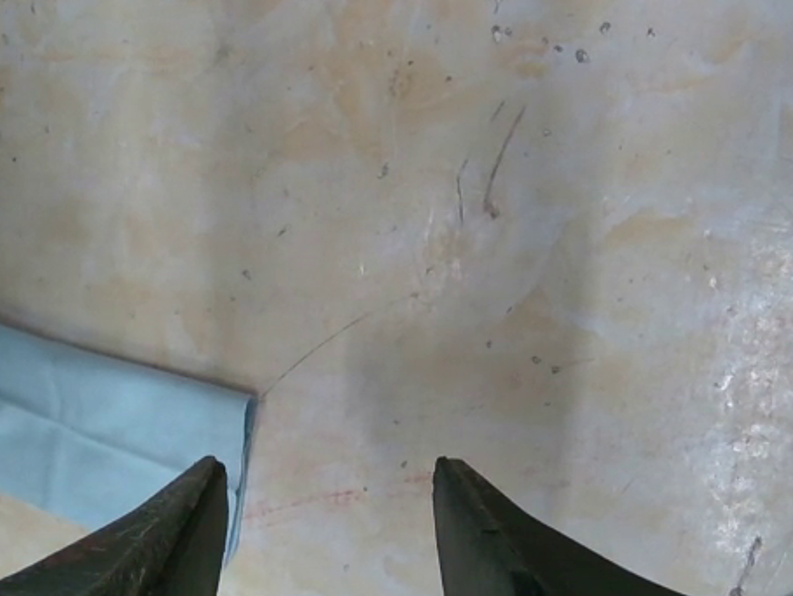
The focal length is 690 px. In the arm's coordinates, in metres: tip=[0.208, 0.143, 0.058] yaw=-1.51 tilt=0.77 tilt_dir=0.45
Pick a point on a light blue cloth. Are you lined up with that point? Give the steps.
Light blue cloth: pixel (77, 432)
Going straight down, the gripper lands at: (396, 418)
Error right in the picture ≈ -0.112 m
Error up in the picture ≈ -0.015 m
Picture right, in the arm's axes = (cos(yaw), sin(yaw)) = (cos(-1.51), sin(-1.51)) = (0.061, -0.998)
Picture up, in the arm's axes = (-sin(yaw), cos(yaw)) = (0.998, 0.061)
Move = error right × picture right + error up × picture up = -0.112 × (0.061, -0.998) + (-0.015) × (0.998, 0.061) = (-0.022, 0.111) m
Target = tip + move = (0.208, 0.143) + (-0.022, 0.111) = (0.186, 0.254) m
Length of the move = √((-0.022)² + 0.111²) = 0.113 m
Lined up (within 0.02 m)? 0.113 ≥ 0.02, so no
